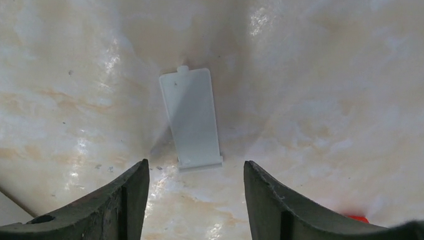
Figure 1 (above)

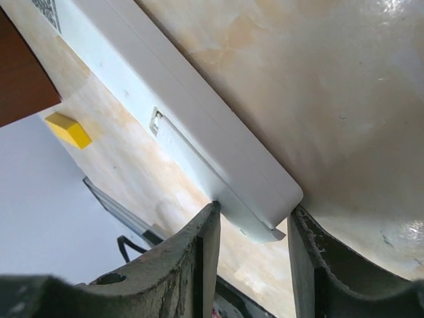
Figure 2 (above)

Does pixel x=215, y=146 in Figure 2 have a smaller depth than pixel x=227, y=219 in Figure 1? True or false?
True
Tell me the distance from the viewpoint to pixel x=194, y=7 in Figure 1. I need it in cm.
11.0 cm
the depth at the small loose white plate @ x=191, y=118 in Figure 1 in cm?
14.0 cm
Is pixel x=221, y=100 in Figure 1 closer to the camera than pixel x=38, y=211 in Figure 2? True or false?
True
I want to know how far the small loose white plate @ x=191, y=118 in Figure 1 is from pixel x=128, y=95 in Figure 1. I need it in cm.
3.3 cm
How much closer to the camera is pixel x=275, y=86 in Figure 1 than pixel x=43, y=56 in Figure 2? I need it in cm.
15.9 cm
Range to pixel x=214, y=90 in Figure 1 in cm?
13.2 cm
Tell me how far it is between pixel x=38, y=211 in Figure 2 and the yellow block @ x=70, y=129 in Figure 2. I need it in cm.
31.7 cm
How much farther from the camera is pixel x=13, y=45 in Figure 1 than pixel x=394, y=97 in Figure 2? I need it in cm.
3.5 cm
